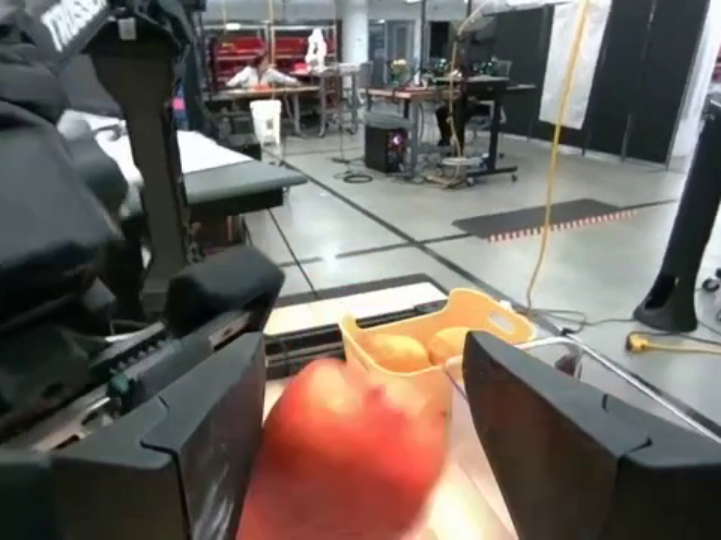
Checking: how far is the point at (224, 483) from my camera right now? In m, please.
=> 0.074
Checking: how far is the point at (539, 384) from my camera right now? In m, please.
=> 0.080
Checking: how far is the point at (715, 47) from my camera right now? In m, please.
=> 5.292
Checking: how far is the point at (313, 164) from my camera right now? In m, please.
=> 5.727
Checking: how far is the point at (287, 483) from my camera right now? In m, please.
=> 0.098
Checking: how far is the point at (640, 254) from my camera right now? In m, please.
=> 3.491
